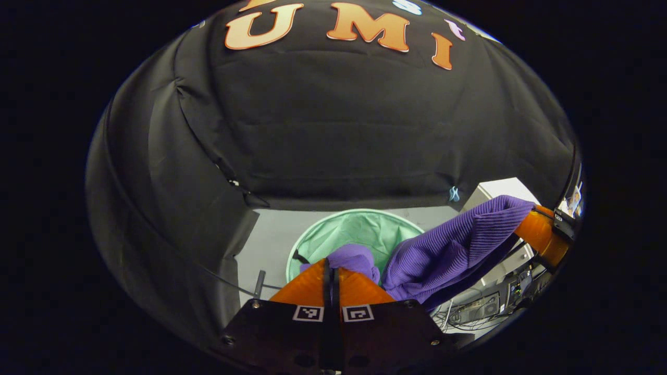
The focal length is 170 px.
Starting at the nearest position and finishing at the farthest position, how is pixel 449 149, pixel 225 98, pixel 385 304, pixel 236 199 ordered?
pixel 385 304
pixel 225 98
pixel 449 149
pixel 236 199

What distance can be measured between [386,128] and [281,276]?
2.908 ft

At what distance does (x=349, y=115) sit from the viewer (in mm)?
623

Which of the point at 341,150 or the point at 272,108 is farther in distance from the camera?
the point at 341,150

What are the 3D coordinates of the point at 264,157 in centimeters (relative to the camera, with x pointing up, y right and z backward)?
(16.8, -31.9, -72.0)

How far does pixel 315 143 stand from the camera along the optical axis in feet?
2.307

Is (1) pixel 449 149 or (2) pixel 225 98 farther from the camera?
(1) pixel 449 149

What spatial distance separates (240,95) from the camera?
0.476m

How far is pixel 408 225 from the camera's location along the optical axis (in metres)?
0.430

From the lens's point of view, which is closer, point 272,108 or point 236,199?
point 272,108

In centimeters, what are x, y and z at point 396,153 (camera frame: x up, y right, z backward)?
(19.0, 29.8, -71.9)

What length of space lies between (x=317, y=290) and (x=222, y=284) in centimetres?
77.9

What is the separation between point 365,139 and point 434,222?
0.797m

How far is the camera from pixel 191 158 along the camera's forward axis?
0.495 m

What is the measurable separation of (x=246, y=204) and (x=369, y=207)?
742 millimetres

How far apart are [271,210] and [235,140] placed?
0.518m

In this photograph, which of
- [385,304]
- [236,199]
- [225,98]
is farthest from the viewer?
[236,199]

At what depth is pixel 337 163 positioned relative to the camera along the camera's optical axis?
0.782 meters

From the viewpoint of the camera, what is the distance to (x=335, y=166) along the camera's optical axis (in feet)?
2.612

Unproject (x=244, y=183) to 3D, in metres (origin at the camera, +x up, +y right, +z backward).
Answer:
(0.037, -0.473, -0.800)

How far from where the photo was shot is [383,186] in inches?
34.19

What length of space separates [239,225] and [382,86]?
1034mm

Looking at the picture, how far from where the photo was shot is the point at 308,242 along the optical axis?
15.75 inches
